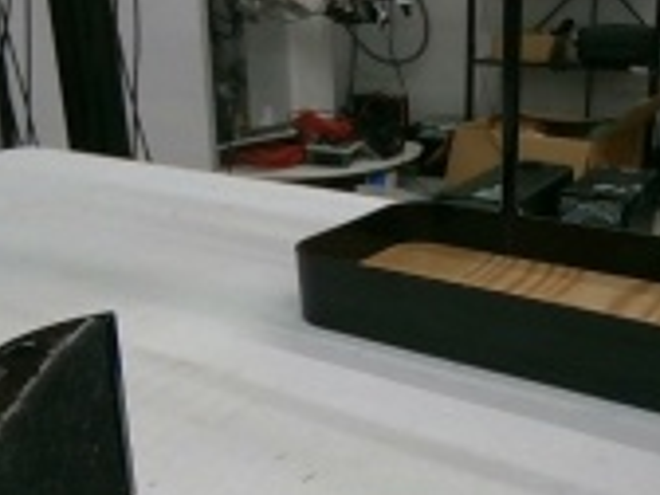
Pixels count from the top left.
Give me the range from the camera to the point at (x=143, y=335).
a. 22.7 cm
b. 14.9 cm
c. 34.6 cm
c
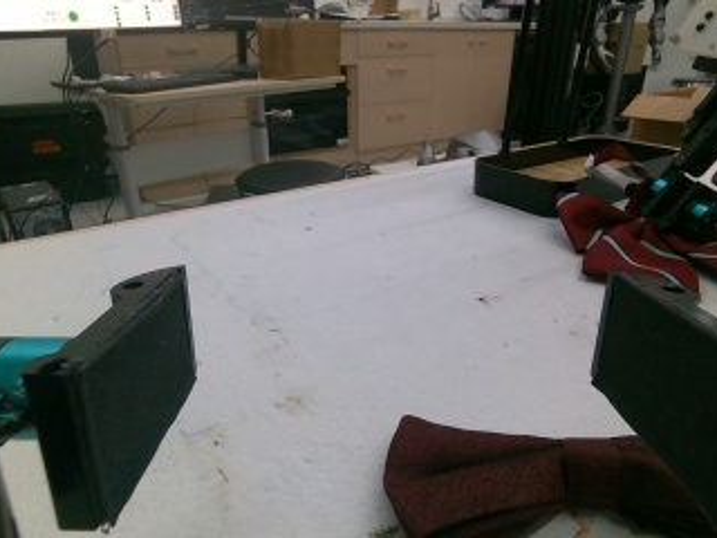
Give me the range from the camera to the point at (x=406, y=193).
a. 45.5 cm
b. 84.4 cm
a
